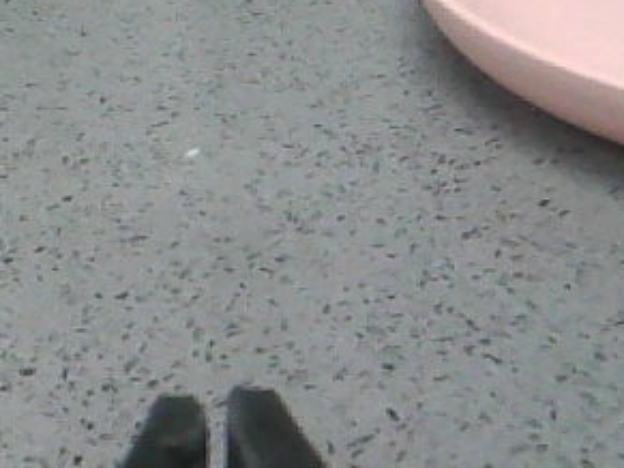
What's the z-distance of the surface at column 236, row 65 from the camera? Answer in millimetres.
Around 291 mm.
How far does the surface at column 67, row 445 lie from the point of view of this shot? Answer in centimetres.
Around 18 cm.
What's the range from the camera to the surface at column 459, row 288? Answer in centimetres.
Around 21 cm.
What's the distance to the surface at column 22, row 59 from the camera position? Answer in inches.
Around 12 in.
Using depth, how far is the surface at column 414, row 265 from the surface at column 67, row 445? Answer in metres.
Around 0.08 m.
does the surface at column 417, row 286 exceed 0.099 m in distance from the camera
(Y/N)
Y.
